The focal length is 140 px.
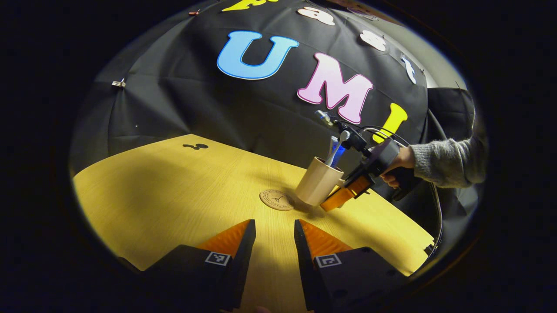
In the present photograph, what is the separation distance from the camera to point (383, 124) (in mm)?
605

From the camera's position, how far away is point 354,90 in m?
0.512

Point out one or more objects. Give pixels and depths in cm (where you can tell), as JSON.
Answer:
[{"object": "coaster", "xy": [277, 199], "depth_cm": 33.3}, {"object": "grey sleeve", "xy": [448, 161]}, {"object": "tabletop", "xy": [174, 191], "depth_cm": 21.4}]

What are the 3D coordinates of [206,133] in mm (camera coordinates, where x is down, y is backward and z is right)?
(-143, -586, -343)

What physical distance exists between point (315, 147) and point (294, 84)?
341 mm

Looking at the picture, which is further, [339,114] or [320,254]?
[339,114]

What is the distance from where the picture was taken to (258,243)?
0.183 metres

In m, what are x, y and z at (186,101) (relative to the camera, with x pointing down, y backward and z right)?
(-0.293, -0.462, -0.404)

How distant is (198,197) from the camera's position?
0.235m

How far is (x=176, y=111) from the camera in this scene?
18.14 inches

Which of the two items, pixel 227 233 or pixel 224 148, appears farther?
pixel 224 148

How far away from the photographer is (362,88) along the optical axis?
0.509 m

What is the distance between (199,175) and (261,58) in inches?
21.41

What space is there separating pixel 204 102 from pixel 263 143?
0.350m

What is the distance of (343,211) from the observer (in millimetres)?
378

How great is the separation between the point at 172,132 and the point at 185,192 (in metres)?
0.460

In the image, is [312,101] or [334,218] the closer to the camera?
[334,218]

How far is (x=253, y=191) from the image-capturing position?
0.340m
